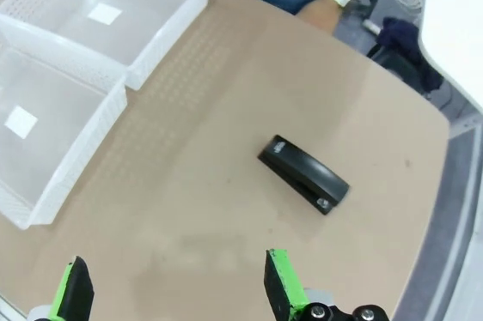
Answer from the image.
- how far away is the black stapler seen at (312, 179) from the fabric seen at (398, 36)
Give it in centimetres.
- 107.4 centimetres
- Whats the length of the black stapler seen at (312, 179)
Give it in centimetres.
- 10.7 centimetres
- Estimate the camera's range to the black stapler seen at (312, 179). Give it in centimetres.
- 34.5 centimetres
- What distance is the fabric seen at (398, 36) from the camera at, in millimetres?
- 977 millimetres
